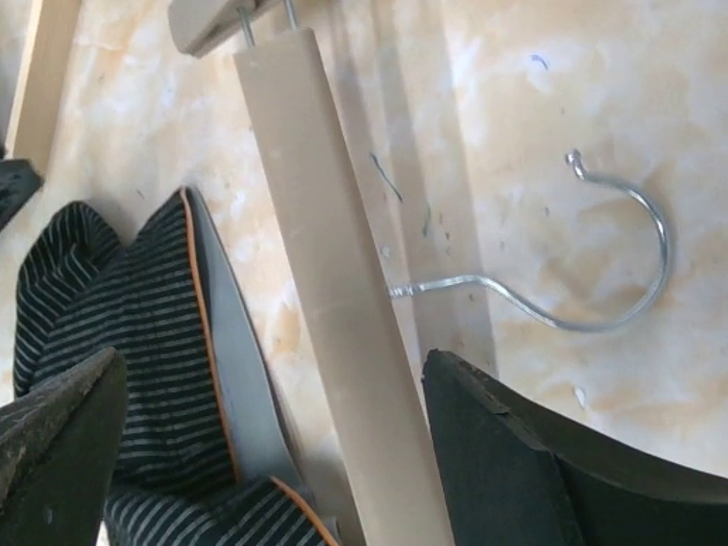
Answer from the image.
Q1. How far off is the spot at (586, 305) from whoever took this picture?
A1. Roughly 7.7 in.

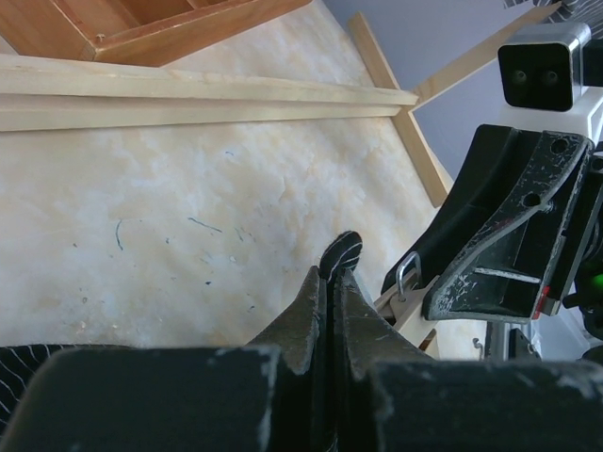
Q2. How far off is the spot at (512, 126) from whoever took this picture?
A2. Roughly 9.1 in.

